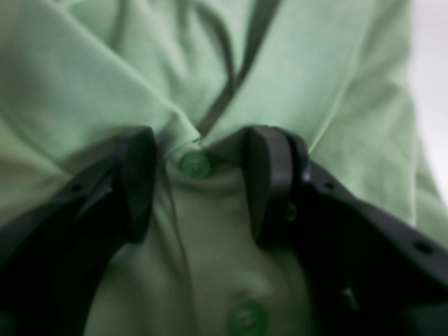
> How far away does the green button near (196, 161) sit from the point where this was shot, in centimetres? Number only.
11.1
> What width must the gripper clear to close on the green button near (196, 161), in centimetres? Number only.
1.3
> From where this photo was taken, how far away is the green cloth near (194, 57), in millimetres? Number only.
116
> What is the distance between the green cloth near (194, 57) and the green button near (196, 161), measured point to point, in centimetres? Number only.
4.5
